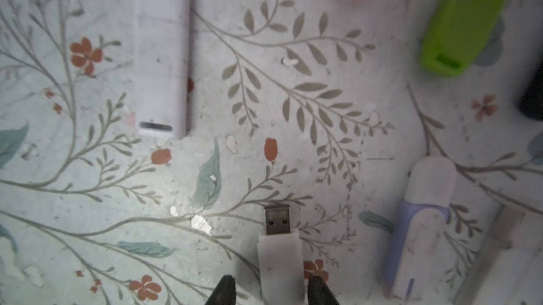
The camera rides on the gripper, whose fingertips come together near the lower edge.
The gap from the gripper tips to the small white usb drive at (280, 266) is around 1 cm.
